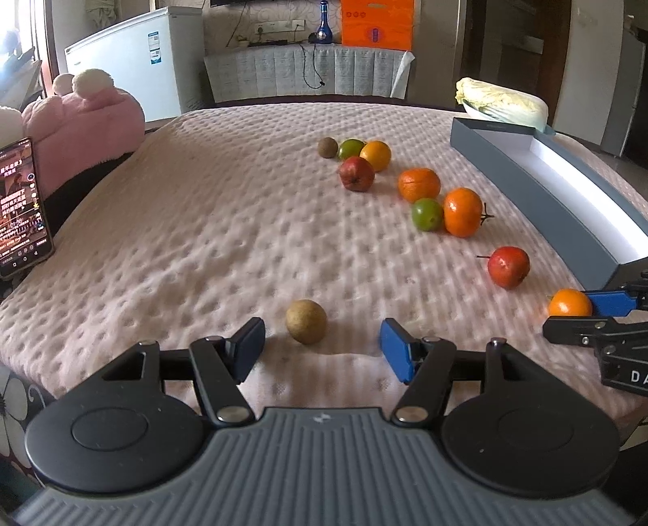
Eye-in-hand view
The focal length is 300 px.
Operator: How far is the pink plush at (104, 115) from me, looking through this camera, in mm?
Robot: 287 mm
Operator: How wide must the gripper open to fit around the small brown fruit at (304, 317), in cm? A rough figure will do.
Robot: 2 cm
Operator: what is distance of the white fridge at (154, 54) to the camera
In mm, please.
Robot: 1196 mm
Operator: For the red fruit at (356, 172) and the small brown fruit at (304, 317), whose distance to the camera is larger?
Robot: The red fruit
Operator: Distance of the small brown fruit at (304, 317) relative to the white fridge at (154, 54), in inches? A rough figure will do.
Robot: 71 in
